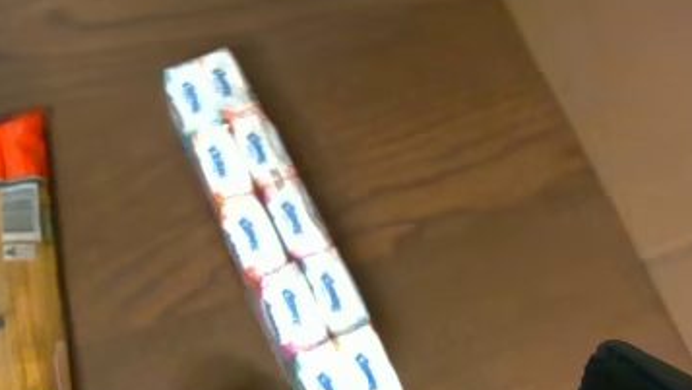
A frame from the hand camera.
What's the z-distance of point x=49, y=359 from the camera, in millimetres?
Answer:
about 399 millimetres
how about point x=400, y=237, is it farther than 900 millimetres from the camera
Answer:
no
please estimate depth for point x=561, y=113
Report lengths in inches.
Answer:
about 21.9 inches
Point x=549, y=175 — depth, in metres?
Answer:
about 0.535 metres
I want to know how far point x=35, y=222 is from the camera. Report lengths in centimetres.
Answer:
about 42.7 centimetres
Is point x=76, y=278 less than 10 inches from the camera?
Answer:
no
